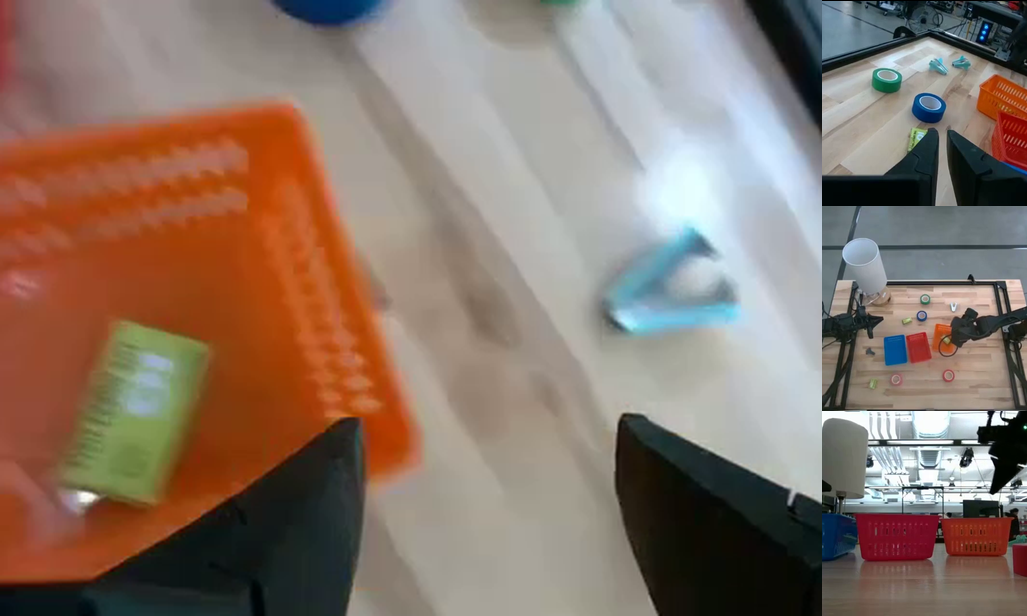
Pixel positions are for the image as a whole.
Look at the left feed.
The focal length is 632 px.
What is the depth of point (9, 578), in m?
0.19
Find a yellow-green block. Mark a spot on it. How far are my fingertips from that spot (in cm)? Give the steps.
Where the fingertips would meet: pixel (505, 452), depth ≈ 10.9 cm
Yellow-green block: pixel (130, 418), depth ≈ 18.8 cm
Ahead = object depth - fingertip depth = 18.8 - 10.9 = 7.9 cm
Right of the fingertips ≈ -10.5 cm
Down from the fingertips ≈ 0.3 cm
Distance = sqrt(ahead^2 + right^2 + down^2) = sqrt(7.9^2 + (-10.5)^2 + 0.3^2) = 13.1 cm
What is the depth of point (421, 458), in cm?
23.6
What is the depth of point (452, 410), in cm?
24.4
